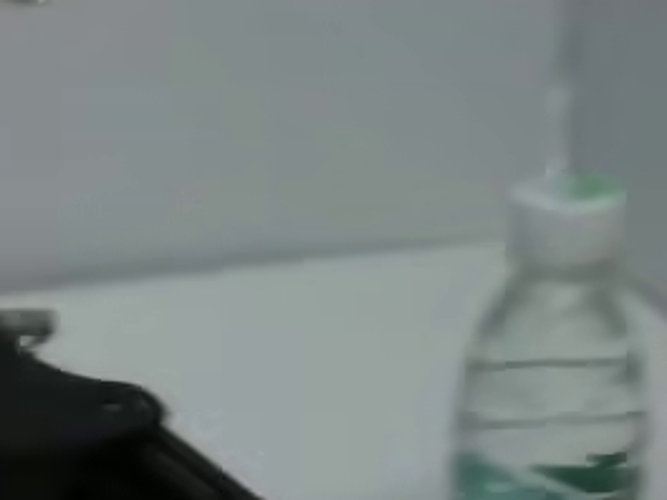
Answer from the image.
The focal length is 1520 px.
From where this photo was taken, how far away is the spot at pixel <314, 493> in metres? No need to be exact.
around 0.63 meters
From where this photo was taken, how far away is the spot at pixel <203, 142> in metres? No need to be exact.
around 0.86 meters
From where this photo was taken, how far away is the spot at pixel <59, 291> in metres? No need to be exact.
around 0.84 meters
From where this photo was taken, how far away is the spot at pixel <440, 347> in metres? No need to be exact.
around 0.77 meters
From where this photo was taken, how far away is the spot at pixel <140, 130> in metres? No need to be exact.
around 0.85 meters
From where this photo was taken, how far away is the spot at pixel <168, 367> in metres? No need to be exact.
around 0.75 meters
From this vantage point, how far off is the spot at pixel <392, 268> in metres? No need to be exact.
around 0.88 meters
